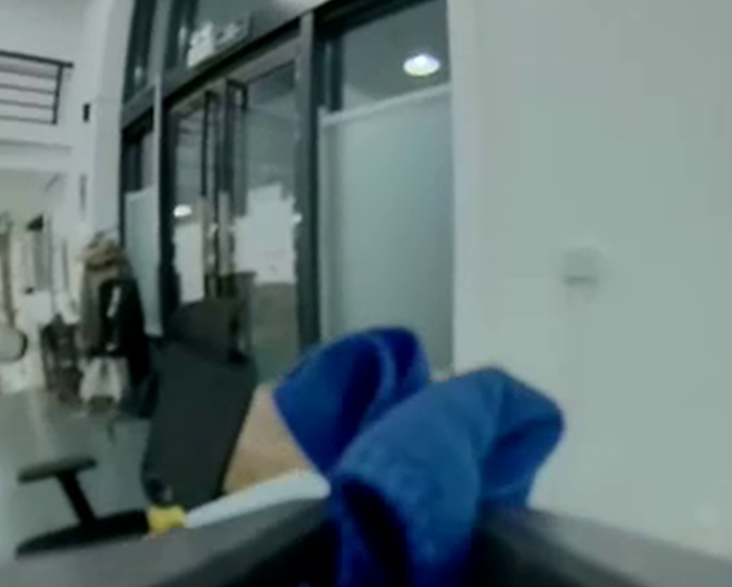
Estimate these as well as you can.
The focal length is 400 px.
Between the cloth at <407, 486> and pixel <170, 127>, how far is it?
3.59 m
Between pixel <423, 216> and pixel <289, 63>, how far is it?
1.28 m
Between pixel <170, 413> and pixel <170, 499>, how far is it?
0.26 m
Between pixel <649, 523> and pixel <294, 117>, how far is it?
2.38 m
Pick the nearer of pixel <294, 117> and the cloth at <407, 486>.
The cloth at <407, 486>
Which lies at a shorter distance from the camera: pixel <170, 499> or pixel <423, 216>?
Pixel <170, 499>
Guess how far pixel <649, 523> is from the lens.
0.90 m
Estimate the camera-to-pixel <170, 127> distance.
3.00 m
